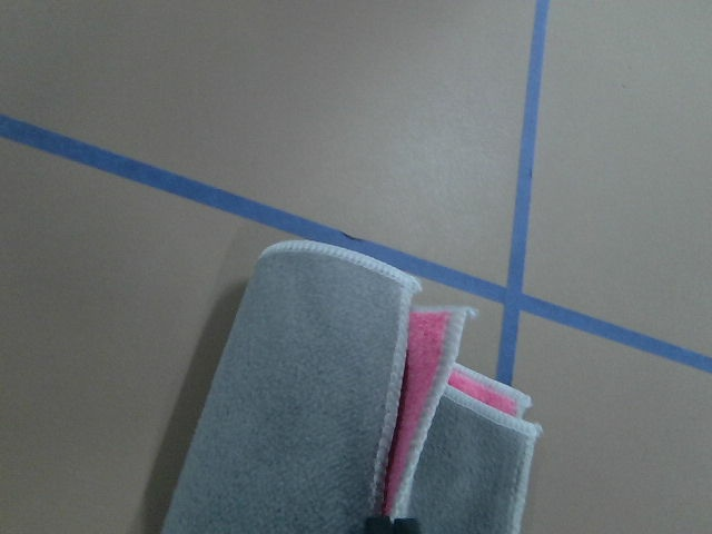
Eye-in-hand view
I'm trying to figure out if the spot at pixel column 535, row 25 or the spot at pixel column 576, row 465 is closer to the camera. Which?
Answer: the spot at pixel column 576, row 465
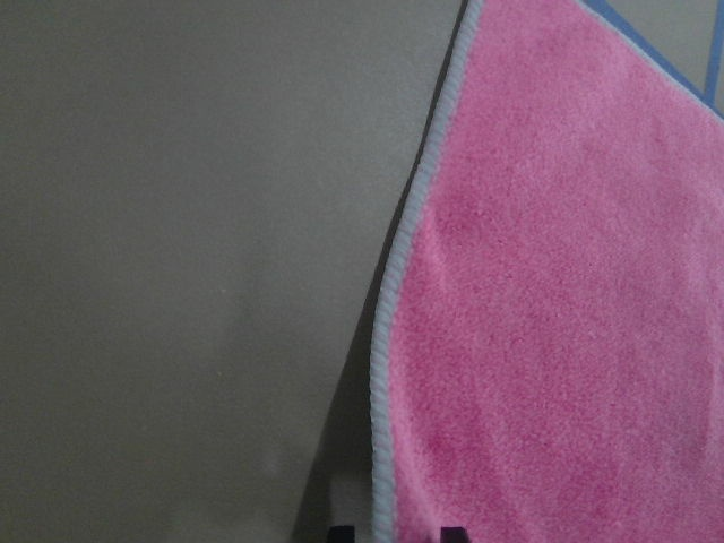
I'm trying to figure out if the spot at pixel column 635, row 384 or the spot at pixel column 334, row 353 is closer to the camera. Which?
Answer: the spot at pixel column 334, row 353
